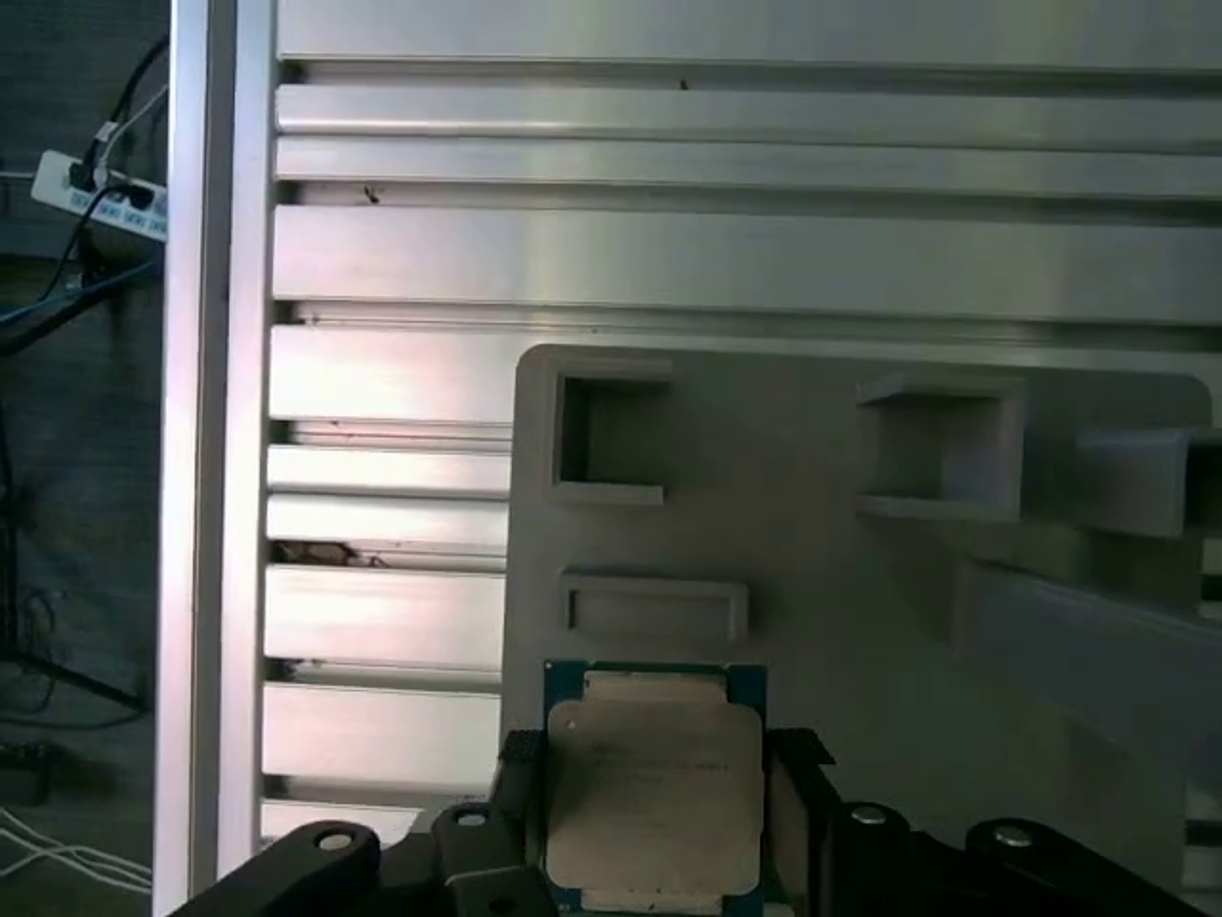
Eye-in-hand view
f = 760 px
**Tell me how far into the scene the low rectangular block sits, measured from the camera. Tell me briefly.**
Somewhere near 22.8 cm.

**would the low rectangular block be more than 3 cm across
Reply YES or NO.**
NO

**What's the straight distance from the low rectangular block at (655,606) over to the chip at (655,795)? Tell me briefly.**
roughly 8.3 cm

**Measure the low rectangular block for me, longest side. Tell me briefly.**
Looks like 5.5 cm.

